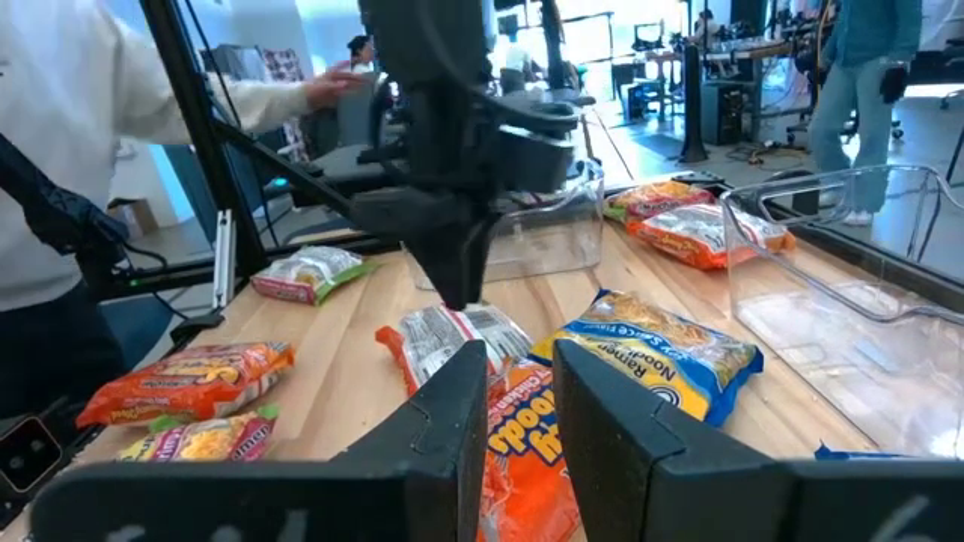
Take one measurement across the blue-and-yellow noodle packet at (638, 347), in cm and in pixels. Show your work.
Physical size ≈ 13.1 cm
Endpoints: (569, 323), (742, 385)
Apparent size = sqrt((742 - 569)^2 + (385 - 323)^2) = 184 px
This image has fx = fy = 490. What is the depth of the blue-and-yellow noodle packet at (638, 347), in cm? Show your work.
Distance from the camera = focal length * physical size / apparent size = 490 * 13.1 / 184 = 34.9 cm
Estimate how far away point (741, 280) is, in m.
0.493
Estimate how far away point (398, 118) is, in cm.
31.5
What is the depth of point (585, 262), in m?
0.572
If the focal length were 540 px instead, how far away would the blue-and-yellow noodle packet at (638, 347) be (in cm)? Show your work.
Distance from the camera = focal length * physical size / apparent size = 540 * 13.1 / 184 = 38.4 cm
